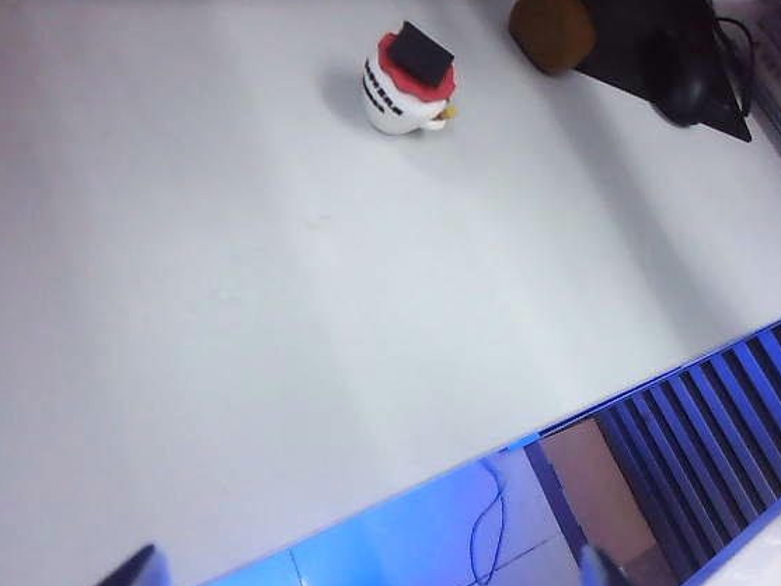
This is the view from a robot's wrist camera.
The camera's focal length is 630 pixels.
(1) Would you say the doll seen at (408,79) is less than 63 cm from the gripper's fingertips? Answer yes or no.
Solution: Yes.
